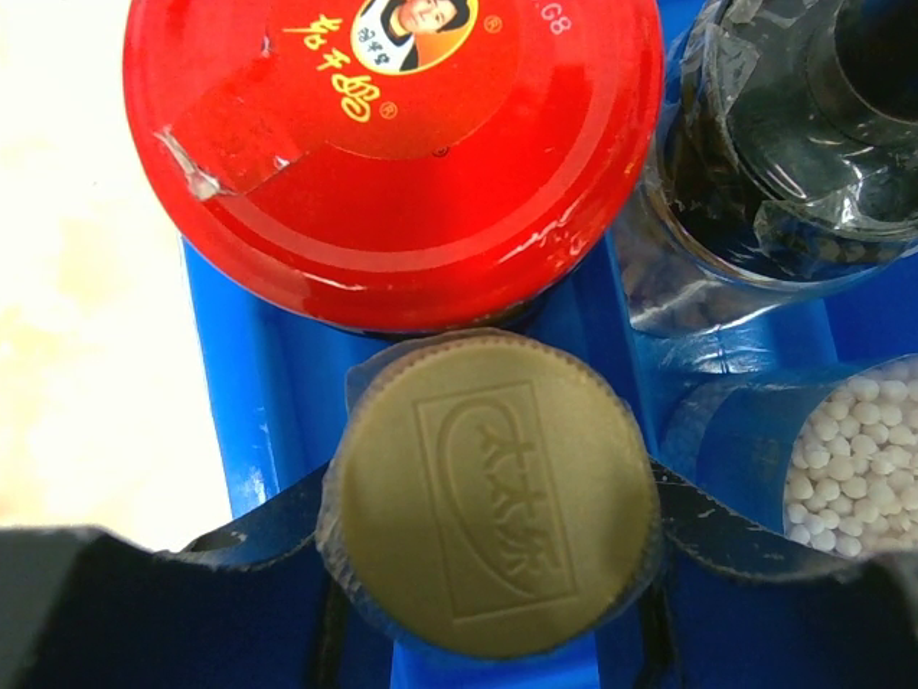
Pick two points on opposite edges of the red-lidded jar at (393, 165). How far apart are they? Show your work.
True span ≈ 5.9 cm
Edges: (144, 165), (640, 165)
Span in pixels = 640 - 144 = 496 px
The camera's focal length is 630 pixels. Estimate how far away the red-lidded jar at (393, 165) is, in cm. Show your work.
Distance from the camera = focal length · true span / span in pixels = 630 · 5.9 / 496 = 7.5 cm
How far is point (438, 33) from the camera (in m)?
0.072
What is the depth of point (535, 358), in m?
0.060
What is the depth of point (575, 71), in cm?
7.3
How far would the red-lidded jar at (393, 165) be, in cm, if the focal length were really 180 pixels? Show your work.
Distance from the camera = focal length · true span / span in pixels = 180 · 5.9 / 496 = 2.1 cm
